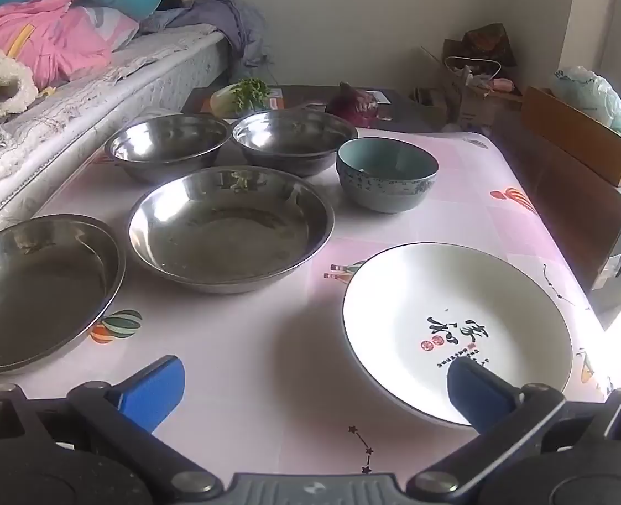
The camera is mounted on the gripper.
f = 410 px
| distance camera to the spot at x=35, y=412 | 7 cm. |
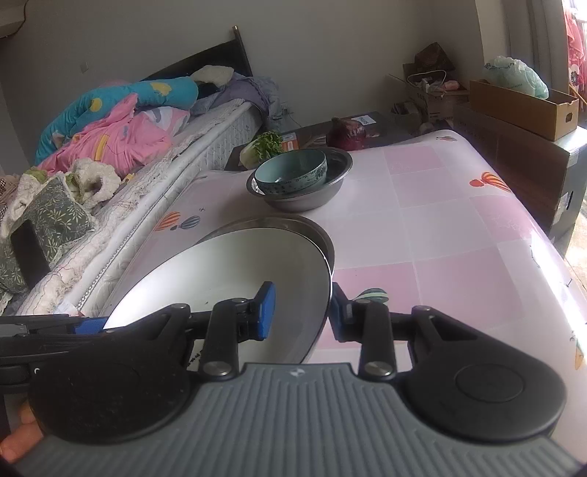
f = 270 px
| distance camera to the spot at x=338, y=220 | 38 cm. |
